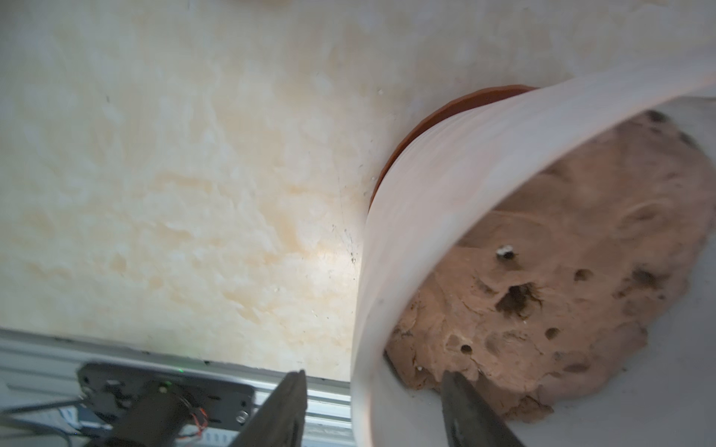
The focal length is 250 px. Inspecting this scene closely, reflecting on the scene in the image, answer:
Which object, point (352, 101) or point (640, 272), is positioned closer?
point (640, 272)

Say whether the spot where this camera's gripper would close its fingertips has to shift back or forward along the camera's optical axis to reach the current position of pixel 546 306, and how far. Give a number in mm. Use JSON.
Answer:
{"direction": "forward", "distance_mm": 42}

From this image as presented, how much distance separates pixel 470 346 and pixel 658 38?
25.7 cm

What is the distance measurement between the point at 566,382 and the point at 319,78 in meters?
0.26

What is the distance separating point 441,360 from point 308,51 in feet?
0.72

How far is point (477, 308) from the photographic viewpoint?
138mm

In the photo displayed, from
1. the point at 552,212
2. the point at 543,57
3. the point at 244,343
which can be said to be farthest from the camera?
the point at 244,343

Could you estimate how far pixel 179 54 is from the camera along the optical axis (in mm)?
189

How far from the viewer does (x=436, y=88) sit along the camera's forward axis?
0.650 ft

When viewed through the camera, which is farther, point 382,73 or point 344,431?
point 344,431

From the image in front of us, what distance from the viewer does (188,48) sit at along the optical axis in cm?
18.8

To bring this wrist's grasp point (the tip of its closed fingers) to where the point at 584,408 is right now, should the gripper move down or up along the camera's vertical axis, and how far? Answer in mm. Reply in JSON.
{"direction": "down", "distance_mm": 50}

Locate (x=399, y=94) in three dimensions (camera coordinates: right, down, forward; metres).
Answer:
(0.029, -0.103, 0.199)

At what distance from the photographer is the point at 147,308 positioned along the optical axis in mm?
277

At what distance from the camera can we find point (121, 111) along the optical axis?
0.20 metres

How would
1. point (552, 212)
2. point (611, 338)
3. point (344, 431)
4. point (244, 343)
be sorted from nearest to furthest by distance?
point (552, 212), point (611, 338), point (244, 343), point (344, 431)

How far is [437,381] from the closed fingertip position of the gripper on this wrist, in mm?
80

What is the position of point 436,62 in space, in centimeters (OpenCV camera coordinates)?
(5.5, -12.2, 19.2)

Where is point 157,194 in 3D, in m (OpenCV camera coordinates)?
(-0.190, -0.033, 0.230)

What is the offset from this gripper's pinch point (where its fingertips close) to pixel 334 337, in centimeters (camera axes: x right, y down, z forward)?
(-3.5, 6.3, 19.6)

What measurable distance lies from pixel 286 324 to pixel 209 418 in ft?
0.58

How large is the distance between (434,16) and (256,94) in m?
0.14

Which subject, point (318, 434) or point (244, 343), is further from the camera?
point (318, 434)

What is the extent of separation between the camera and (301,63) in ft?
0.63

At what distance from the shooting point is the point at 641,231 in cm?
12.1

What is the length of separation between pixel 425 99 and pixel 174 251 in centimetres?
27.2

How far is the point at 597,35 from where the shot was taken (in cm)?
18.6
